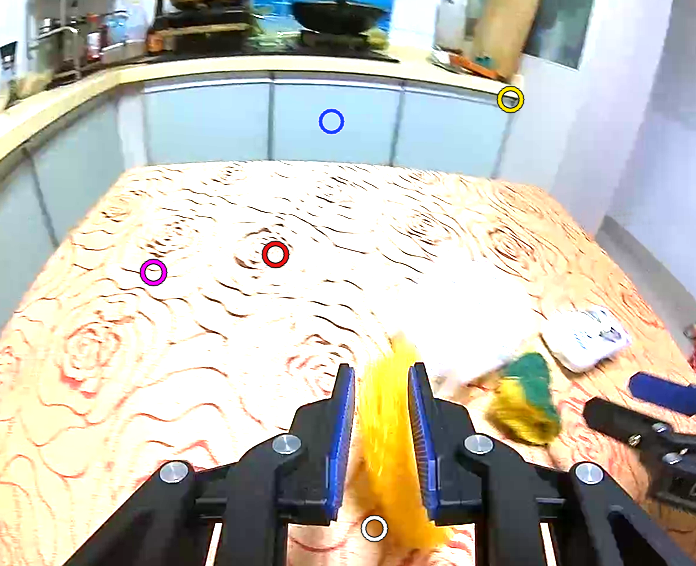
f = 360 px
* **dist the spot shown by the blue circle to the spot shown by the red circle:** 30 in
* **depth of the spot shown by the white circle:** 6 in
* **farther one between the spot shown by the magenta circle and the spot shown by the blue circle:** the spot shown by the blue circle
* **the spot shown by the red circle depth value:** 13 in
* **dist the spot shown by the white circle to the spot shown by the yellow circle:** 47 in
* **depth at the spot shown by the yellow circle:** 38 in
